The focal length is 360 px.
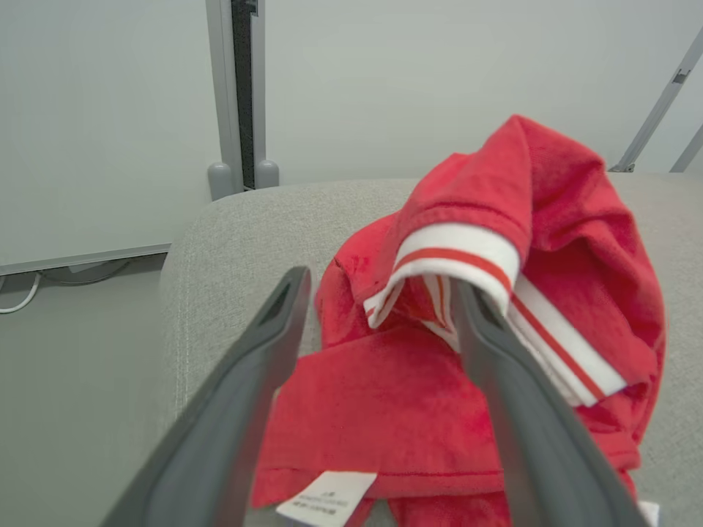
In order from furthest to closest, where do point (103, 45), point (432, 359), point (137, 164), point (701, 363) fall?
point (137, 164), point (103, 45), point (701, 363), point (432, 359)

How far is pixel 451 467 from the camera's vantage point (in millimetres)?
135

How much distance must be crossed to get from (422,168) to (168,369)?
2.218 ft

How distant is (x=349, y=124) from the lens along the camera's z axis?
0.667 meters

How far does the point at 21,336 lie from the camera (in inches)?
24.29

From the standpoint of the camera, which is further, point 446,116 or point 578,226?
point 446,116

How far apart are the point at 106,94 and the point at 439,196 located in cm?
58.7

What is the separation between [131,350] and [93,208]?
9.58 inches

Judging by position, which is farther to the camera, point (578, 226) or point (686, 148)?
point (686, 148)

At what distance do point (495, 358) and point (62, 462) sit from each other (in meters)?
0.636

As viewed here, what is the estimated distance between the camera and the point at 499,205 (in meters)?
0.097

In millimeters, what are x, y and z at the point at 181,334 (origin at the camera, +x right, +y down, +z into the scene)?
(-121, 50, 264)

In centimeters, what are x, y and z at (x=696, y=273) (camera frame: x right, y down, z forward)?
(35.4, 1.0, 32.6)

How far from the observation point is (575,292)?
119mm

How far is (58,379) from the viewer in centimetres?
57.2

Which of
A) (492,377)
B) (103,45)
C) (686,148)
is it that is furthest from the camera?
(686,148)

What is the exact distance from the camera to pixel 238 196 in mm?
395

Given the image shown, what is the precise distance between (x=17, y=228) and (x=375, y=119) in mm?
621

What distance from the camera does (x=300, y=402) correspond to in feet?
0.565

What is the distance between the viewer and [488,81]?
2.277 feet

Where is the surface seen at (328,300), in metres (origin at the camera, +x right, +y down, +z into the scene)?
(-0.014, 0.023, 0.223)

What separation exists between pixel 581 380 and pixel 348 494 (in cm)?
9.5

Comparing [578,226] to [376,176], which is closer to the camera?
[578,226]
